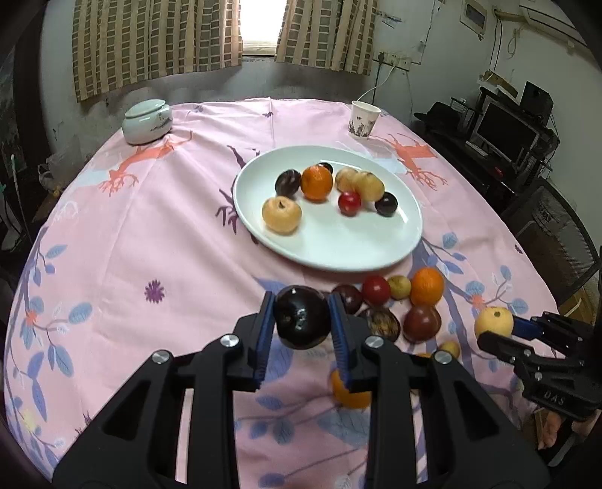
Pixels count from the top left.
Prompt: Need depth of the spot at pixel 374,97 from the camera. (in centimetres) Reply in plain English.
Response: Around 108.0 cm.

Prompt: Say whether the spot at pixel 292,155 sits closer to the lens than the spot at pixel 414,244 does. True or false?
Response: false

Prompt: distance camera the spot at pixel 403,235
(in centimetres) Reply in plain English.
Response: 28.5 cm or so.

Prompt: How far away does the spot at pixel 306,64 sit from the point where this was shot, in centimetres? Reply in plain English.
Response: Close to 83.2 cm.

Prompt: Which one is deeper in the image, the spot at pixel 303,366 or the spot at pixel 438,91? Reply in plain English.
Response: I'd go with the spot at pixel 438,91.

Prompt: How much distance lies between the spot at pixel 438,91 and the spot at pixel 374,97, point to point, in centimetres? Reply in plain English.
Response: Approximately 48.7 cm.

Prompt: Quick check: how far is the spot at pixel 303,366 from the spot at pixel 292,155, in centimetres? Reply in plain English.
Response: About 30.9 cm.

